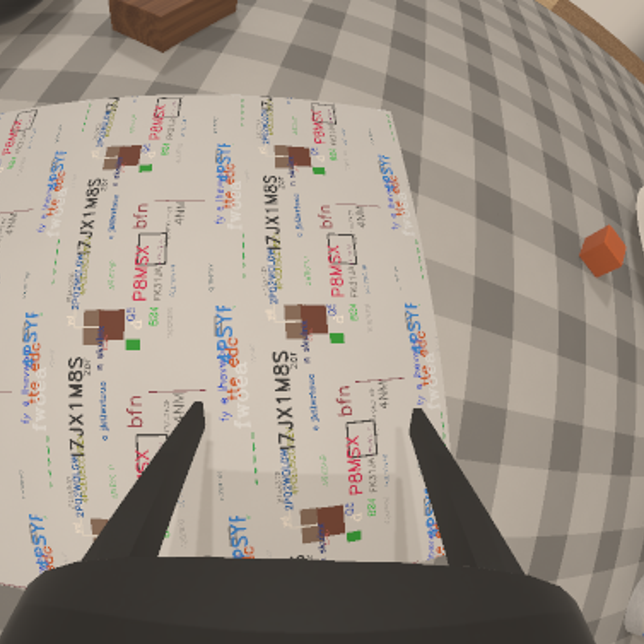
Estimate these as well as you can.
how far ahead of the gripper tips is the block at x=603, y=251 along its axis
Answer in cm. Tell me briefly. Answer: 8.1 centimetres from the fingertips.
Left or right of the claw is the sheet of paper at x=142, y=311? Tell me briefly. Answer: Left.
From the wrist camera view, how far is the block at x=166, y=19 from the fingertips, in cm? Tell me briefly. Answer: 19.3 centimetres.
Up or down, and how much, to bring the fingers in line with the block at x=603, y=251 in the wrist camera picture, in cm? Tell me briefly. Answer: Approximately 4.5 centimetres up.
